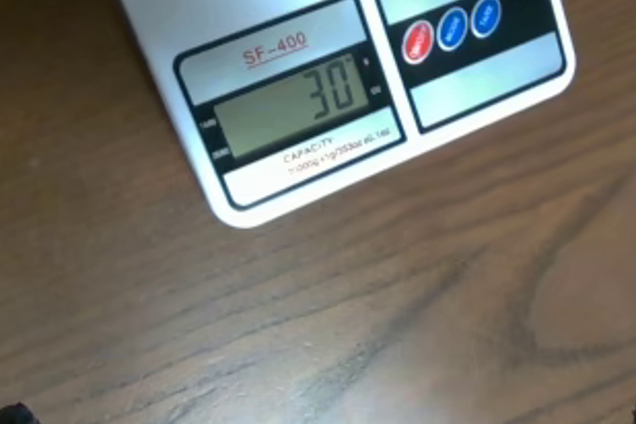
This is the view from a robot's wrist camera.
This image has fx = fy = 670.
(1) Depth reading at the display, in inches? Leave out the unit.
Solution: 9.0
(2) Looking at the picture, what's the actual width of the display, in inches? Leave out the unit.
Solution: 0.7
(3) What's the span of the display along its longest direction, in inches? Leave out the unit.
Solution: 2.0
